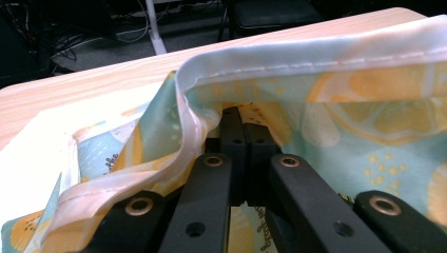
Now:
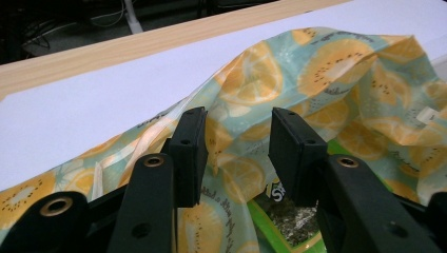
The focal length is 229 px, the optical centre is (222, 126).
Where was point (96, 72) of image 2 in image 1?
[126, 91]
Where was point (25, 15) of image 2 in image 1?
[58, 29]
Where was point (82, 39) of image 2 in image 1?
[107, 53]
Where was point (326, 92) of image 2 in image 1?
moved
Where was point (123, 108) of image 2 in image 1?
hidden
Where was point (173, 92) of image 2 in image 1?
hidden
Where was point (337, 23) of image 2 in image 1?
hidden
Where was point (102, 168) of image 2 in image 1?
hidden
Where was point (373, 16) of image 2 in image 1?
hidden
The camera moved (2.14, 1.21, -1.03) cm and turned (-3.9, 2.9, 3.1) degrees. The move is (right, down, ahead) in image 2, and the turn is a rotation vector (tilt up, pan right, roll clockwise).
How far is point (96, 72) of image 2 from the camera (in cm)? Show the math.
In image 1: (126, 91)
Lens distortion: small
Corrected for the turn = (126, 91) rotated by (3.9, -2.9, -3.1) degrees = (109, 80)
Disparity in x = 109 - 96 = 13 px
Pixels from centre = 109 - 222 = -113 px
Depth = (focal length * move right - pixels from centre * move ahead) / disparity = (229 * 2.14 - (-113) * (-1.03)) / 13 = (490.06 - 116.39) / 13 = 373.67 / 13 = 28.7 cm
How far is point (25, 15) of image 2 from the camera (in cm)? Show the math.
In image 1: (58, 29)
Lens distortion: small
Corrected for the turn = (58, 29) rotated by (3.9, -2.9, -3.1) degrees = (28, 16)
Disparity in x = 28 - 25 = 3 px, too small to triangulate
Estimated depth ~ 144.1 cm
